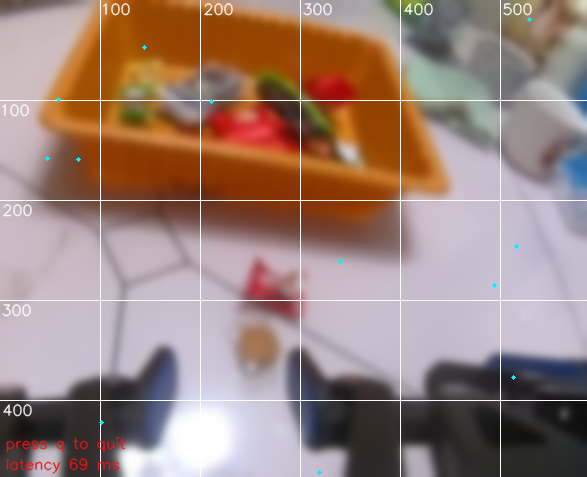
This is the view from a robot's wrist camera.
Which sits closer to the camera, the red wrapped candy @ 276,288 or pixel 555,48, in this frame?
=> red wrapped candy @ 276,288
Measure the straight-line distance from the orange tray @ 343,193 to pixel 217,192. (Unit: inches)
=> 3.6
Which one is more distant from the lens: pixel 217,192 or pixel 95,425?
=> pixel 217,192
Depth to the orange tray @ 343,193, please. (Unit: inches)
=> 13.4
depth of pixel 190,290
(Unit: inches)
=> 11.5
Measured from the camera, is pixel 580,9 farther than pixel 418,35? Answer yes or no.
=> No.
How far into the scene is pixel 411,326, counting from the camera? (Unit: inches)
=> 12.9
